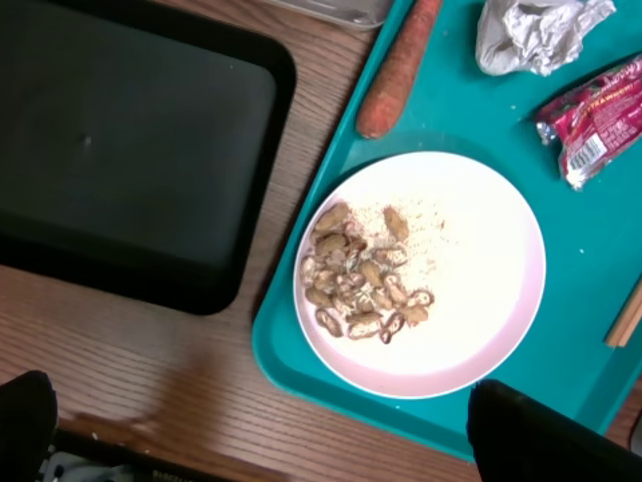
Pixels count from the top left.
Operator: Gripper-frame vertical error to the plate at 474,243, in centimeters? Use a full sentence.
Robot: The gripper's vertical error to the plate at 474,243, expressed in its own frame, is 7.2 cm down.
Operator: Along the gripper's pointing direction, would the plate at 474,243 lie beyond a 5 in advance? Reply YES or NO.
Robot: YES
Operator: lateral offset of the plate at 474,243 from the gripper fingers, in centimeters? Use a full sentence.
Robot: In the left-right direction, the plate at 474,243 is displaced from the claw by 15.9 cm right.
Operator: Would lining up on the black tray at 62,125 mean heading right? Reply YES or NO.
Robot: NO
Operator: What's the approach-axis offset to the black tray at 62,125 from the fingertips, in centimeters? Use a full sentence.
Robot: Depth-wise, along the approach, the black tray at 62,125 lies in front of the fingers by 24.0 cm.
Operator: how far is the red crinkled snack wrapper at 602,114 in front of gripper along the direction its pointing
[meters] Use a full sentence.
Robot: Along where the gripper points, the separation between its tips and the red crinkled snack wrapper at 602,114 is 0.232 m.
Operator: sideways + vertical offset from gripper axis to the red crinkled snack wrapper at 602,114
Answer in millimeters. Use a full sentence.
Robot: To line the gripper up with the red crinkled snack wrapper at 602,114 in its own frame, it should move 232 mm right and 22 mm up.
